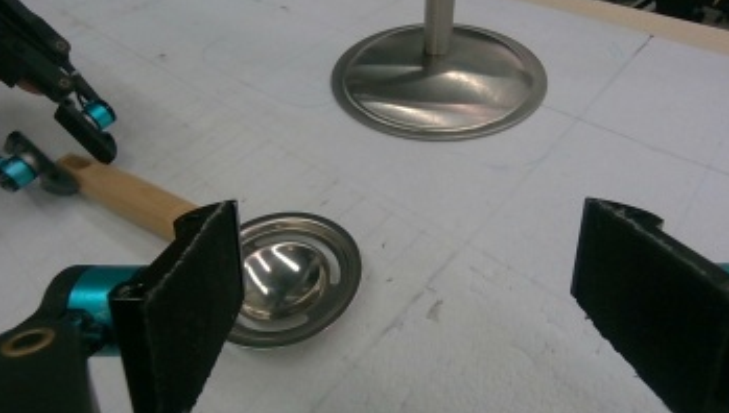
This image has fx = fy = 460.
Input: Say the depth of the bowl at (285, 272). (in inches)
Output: Roughly 7.8 in.
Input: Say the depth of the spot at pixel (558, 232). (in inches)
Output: Roughly 8.6 in.
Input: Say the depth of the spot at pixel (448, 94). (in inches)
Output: Roughly 11.3 in.
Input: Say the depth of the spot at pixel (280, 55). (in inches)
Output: Roughly 14.0 in.
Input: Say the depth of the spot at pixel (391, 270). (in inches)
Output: Roughly 8.2 in.
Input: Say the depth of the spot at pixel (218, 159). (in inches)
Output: Roughly 10.7 in.
